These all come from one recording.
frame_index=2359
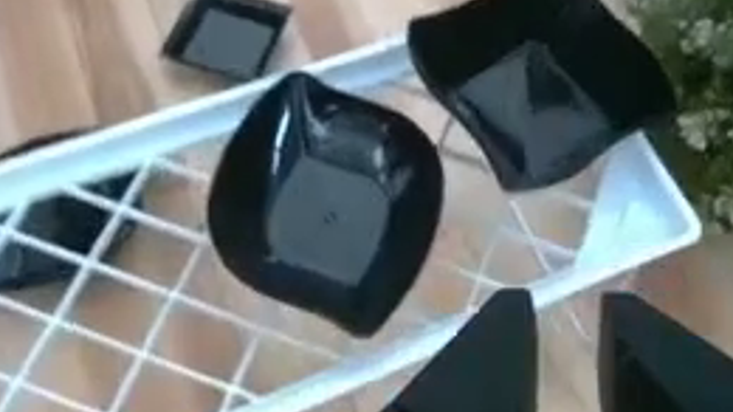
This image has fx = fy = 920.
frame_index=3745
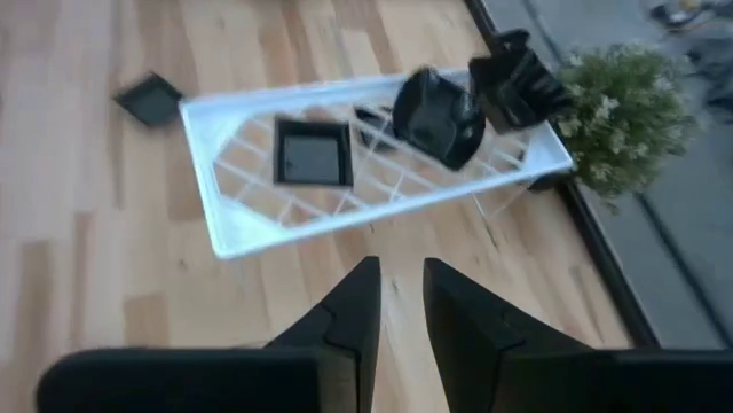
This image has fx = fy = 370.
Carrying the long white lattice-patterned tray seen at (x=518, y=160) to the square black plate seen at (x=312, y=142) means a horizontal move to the left in the frame.
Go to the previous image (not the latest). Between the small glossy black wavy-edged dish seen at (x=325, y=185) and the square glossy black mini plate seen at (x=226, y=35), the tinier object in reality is the square glossy black mini plate.
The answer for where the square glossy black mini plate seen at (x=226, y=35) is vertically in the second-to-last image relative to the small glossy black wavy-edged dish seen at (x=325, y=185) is up.
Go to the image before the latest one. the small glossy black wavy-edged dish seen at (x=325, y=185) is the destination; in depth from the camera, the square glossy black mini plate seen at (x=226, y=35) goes closer
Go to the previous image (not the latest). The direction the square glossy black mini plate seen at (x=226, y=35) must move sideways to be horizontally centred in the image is right.
